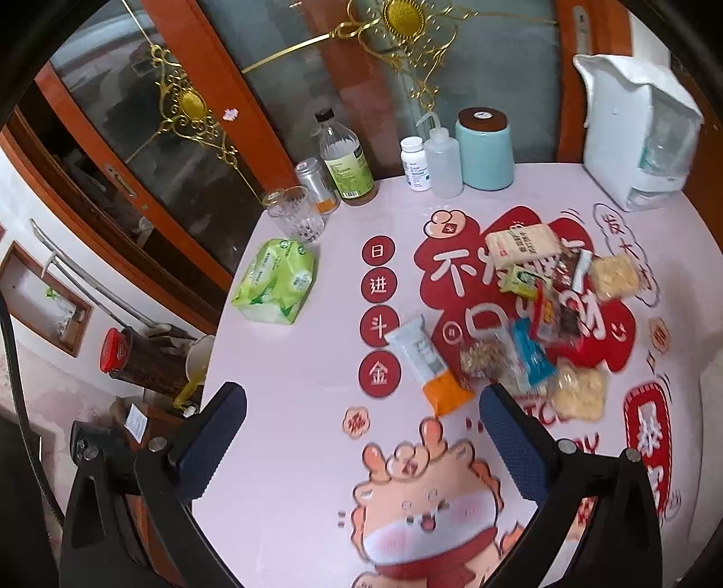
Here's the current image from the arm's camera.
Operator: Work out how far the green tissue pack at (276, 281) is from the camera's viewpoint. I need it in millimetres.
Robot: The green tissue pack at (276, 281) sits about 428 mm away.
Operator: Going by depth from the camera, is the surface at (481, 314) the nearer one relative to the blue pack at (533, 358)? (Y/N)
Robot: N
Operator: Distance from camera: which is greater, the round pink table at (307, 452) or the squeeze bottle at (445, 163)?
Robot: The squeeze bottle is more distant.
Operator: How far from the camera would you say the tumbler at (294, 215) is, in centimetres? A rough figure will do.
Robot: About 49 cm from the camera.
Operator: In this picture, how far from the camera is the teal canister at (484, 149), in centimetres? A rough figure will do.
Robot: 37 cm or so.
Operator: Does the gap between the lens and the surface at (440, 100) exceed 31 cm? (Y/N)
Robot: Y
